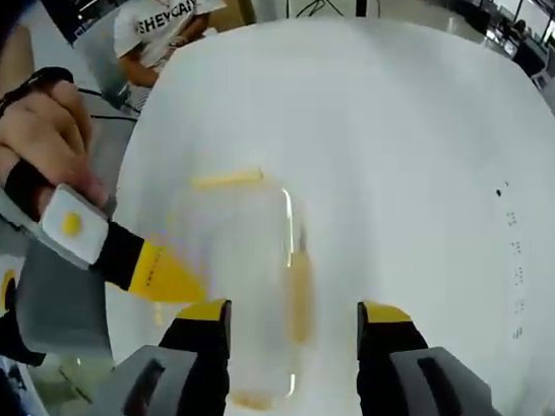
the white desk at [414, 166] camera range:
21.2 centimetres
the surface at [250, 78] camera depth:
30.5 centimetres
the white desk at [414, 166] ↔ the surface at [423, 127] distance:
7.0 centimetres
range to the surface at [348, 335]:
17.3 centimetres
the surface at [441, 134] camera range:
21.8 centimetres
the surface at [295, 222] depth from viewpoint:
21.8 centimetres
